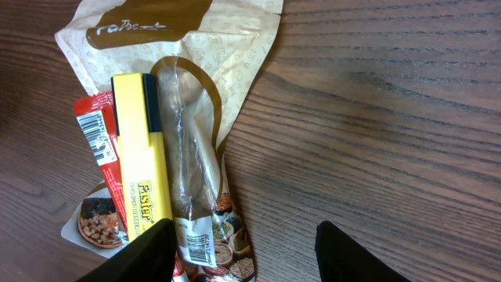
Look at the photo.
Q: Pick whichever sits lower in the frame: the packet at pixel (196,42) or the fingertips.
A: the fingertips
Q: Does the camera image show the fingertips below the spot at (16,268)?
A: no
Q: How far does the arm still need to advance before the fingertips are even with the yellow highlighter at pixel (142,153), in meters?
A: 0.052 meters
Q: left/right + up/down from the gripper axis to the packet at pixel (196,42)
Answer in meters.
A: left: 0.028 meters, up: 0.062 meters
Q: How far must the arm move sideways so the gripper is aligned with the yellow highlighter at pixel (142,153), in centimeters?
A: left: 5.9 centimeters
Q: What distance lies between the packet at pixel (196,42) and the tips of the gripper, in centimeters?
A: 9.9 centimeters
